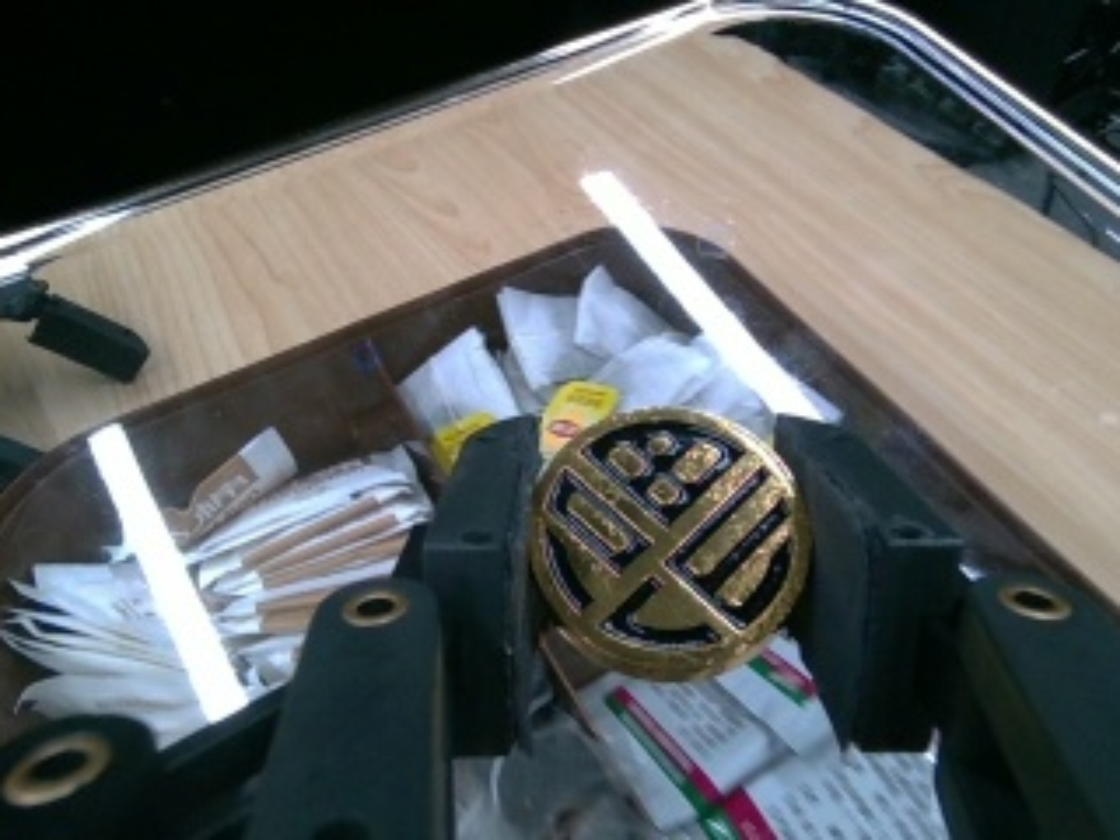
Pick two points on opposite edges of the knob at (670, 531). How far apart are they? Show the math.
Physical size ≈ 3.3 cm
Endpoints: (670, 411), (670, 680)
Size in the image = 680 - 411 = 269 px
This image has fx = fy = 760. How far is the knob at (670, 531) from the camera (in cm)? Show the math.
Distance from the camera = focal length * physical size / size in the image = 760 * 3.3 / 269 = 9.3 cm
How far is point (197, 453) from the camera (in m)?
0.247
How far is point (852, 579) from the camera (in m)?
0.078
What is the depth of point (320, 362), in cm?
25.3
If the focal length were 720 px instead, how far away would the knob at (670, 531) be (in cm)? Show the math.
Distance from the camera = focal length * physical size / size in the image = 720 * 3.3 / 269 = 8.8 cm
